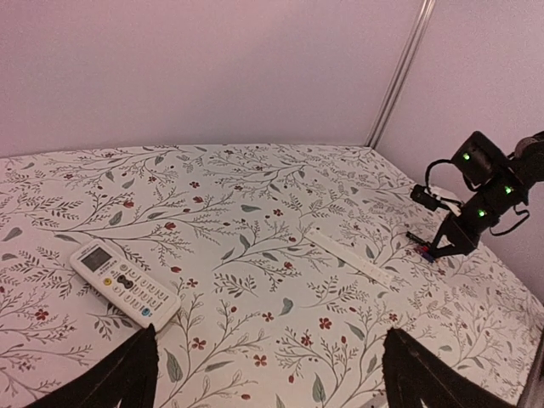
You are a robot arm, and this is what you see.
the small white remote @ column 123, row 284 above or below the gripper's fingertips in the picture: above
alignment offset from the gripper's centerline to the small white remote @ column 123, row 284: left by 6 in, down by 4 in
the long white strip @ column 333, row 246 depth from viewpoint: 17 in
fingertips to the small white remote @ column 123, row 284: 9 in
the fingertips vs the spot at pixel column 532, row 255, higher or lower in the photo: lower
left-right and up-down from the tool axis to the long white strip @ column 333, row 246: right by 4 in, down by 6 in
